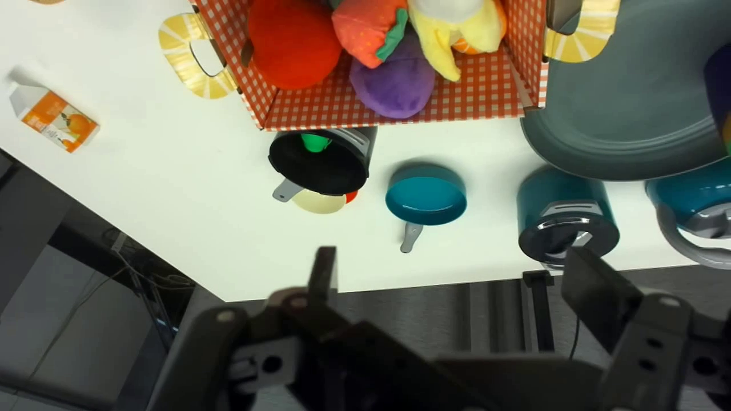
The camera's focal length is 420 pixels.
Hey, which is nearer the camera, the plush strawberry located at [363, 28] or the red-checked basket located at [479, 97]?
plush strawberry
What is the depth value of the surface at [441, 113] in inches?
14.8
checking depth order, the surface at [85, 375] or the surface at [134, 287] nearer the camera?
surface at [85, 375]
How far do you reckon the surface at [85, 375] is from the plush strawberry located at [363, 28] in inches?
133.7
